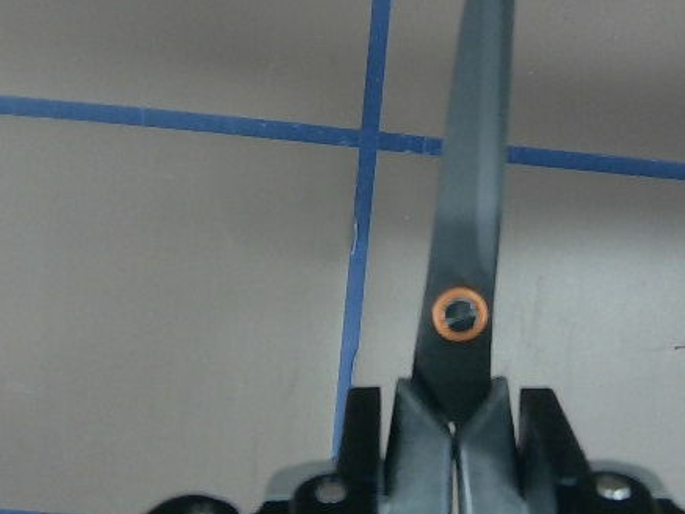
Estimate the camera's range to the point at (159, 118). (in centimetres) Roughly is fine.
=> About 39 cm.
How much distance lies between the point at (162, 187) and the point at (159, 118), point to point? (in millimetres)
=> About 37 mm.
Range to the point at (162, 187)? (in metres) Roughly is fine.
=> About 0.40 m.
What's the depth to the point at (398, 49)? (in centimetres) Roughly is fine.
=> About 38 cm.
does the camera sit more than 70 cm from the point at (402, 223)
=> No.
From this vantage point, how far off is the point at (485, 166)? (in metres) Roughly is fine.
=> About 0.14 m.
